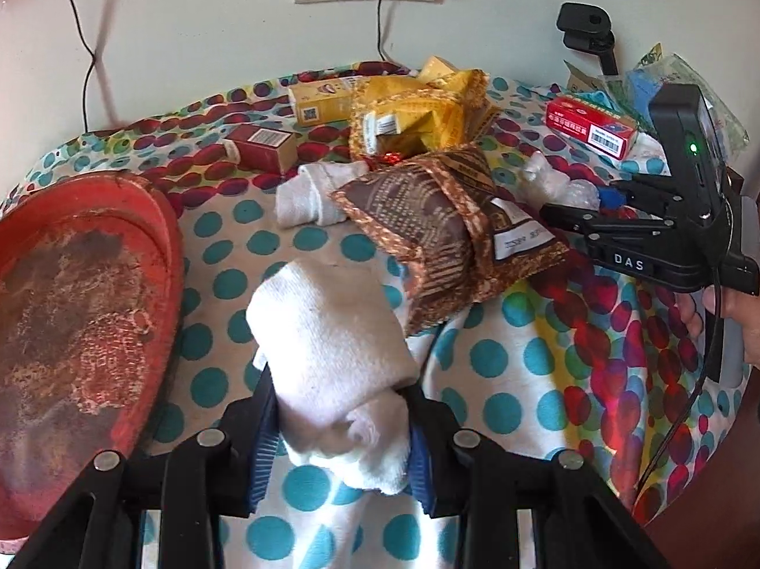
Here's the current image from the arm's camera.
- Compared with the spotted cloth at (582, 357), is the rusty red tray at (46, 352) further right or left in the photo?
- left
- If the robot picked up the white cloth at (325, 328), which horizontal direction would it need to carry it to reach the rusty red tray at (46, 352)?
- left
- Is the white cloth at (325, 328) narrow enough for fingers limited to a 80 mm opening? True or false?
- true
